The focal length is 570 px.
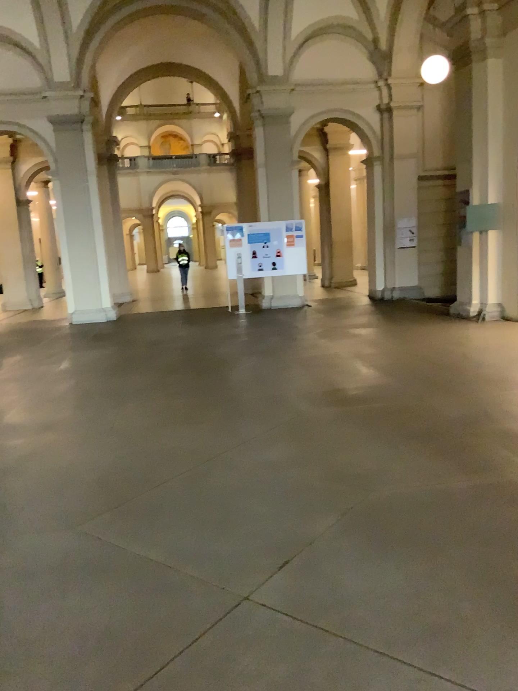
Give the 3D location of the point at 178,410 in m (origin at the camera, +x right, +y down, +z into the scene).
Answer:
(-0.68, 0.61, 4.87)

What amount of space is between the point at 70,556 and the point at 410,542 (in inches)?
62.6

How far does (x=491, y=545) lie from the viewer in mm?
2576

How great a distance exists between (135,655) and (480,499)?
1.92 meters

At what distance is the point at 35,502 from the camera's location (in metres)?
3.33

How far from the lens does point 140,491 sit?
338cm

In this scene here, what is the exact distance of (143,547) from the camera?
2.73m

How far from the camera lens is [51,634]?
2.15 metres

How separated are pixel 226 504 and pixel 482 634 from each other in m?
1.49

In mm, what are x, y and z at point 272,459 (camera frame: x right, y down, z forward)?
(97, 799, 3785)

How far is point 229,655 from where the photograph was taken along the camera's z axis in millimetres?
1983

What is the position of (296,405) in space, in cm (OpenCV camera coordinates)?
(33, 57, 488)

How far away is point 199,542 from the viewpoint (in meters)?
2.75

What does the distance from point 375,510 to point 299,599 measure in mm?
847

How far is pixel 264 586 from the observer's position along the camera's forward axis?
2377mm

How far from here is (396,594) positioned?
2.26 meters
